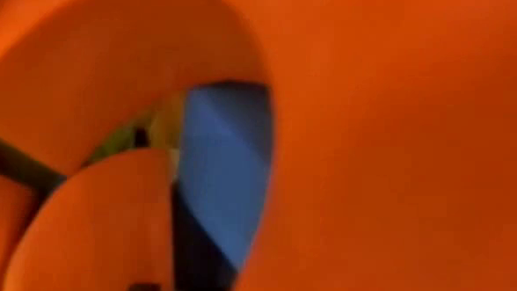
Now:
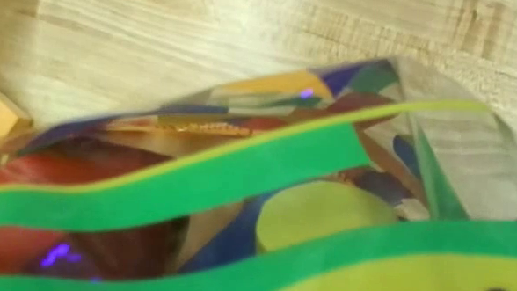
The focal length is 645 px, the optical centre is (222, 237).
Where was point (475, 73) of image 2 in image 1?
out of view
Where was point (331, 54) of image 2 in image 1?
out of view
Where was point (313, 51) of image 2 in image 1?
out of view
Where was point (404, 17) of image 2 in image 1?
out of view
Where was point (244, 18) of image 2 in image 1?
out of view
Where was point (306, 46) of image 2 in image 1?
out of view
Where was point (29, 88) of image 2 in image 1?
out of view
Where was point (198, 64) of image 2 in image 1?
out of view
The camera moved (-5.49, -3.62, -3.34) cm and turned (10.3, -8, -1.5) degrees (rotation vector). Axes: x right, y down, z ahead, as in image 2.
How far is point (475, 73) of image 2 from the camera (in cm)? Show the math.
Match in image 1: out of view, so can't triangulate
Depth ≈ 31.6 cm
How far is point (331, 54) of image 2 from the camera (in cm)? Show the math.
Match in image 1: out of view, so can't triangulate
Depth ≈ 32.1 cm
